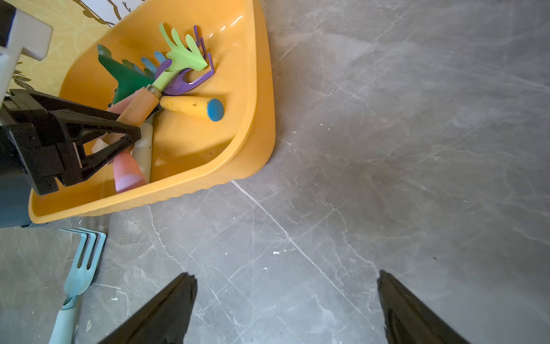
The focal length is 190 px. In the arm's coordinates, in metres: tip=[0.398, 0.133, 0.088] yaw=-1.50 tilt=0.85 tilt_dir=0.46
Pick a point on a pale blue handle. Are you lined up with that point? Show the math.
Pale blue handle: at (64, 327)
Spot straight below the gripper: (317, 264)
Gap right in the picture ≈ -0.351 m
Gap up in the picture ≈ -0.090 m
Picture right, in the arm's axes = (cos(yaw), sin(yaw)) = (cos(-1.50), sin(-1.50)) = (0.071, -0.997)
Picture up, in the arm's axes = (-sin(yaw), cos(yaw)) = (0.997, 0.071)
Move = gap right * picture right + gap up * picture up = -0.351 * (0.071, -0.997) + (-0.090) * (0.997, 0.071) = (-0.115, 0.344) m
New position = tip + move = (0.398, 0.133) + (-0.115, 0.344) = (0.283, 0.477) m
Distance to move = sqrt((-0.115)^2 + 0.344^2) = 0.363 m
Lined up (within 0.02 m)? 0.363 >= 0.02, so no
